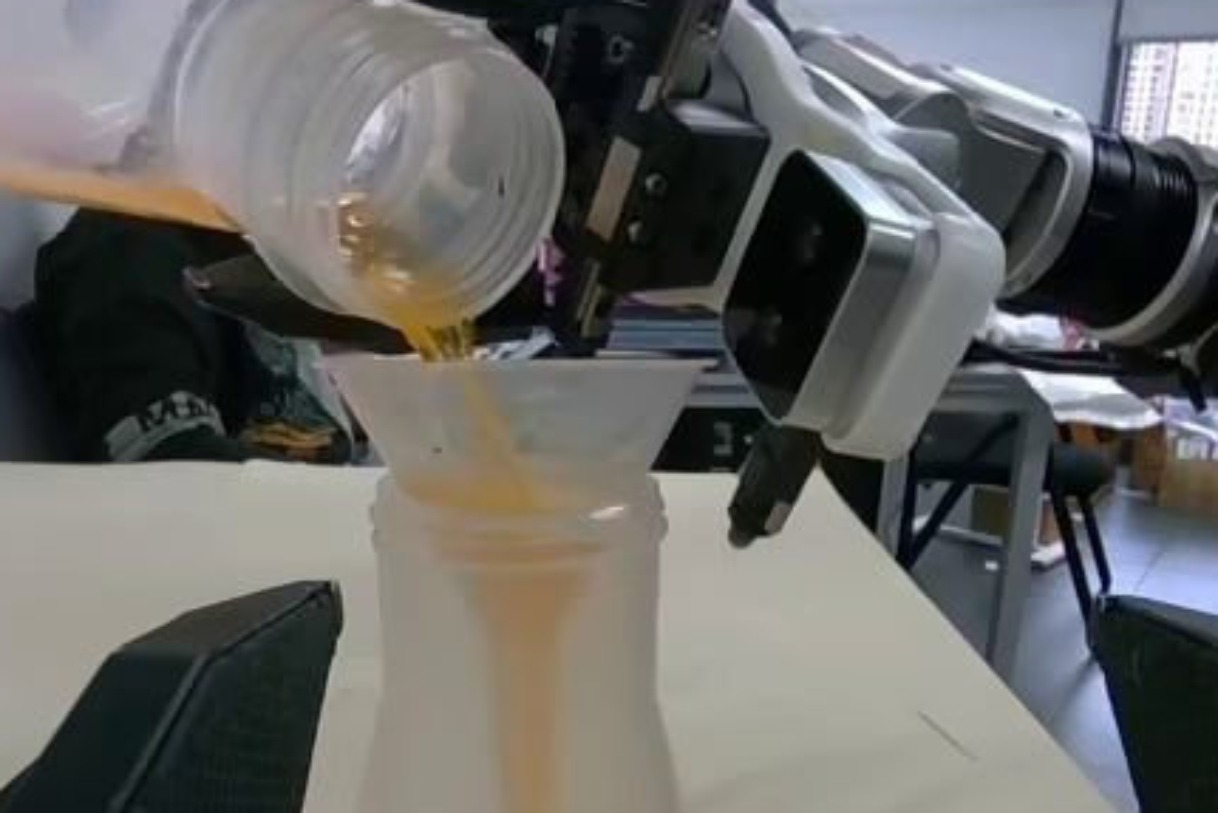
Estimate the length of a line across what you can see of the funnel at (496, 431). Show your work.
Real span ≈ 4.1 cm
Endpoints: (369, 430), (666, 433)
Span in pixels = √((666 - 369)² + (433 - 430)²) = 297 px
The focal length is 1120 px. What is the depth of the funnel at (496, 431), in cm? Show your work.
Depth = focal length · real span / span in pixels = 1120 · 4.1 / 297 = 15.5 cm
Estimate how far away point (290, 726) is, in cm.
8.6
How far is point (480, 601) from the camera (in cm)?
15.8
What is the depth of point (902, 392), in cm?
19.0
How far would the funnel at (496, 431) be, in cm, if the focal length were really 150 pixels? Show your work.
Depth = focal length · real span / span in pixels = 150 · 4.1 / 297 = 2.1 cm
